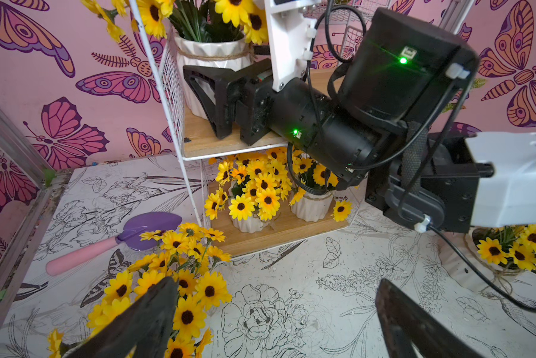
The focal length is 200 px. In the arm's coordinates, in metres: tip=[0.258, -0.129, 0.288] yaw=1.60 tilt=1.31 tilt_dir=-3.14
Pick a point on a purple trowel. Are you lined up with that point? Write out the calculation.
Purple trowel: pixel (149, 221)
Where the gripper would land if it went straight down: below the picture
Error right in the picture ≈ -0.233 m
Error up in the picture ≈ 0.205 m
Picture right, in the arm's axes = (cos(yaw), sin(yaw)) = (cos(1.60), sin(1.60)) = (-0.029, 1.000)
Picture up, in the arm's axes = (-sin(yaw), cos(yaw)) = (-1.000, -0.029)
Move = error right · picture right + error up · picture up = -0.233 · (-0.029, 1.000) + 0.205 · (-1.000, -0.029) = (-0.198, -0.239) m
Target = tip + move = (0.258, -0.129) + (-0.198, -0.239) = (0.060, -0.368) m
Length of the move = √((-0.198)² + (-0.239)²) = 0.310 m
Lined up (within 0.02 m)? 0.310 ≥ 0.02, so no
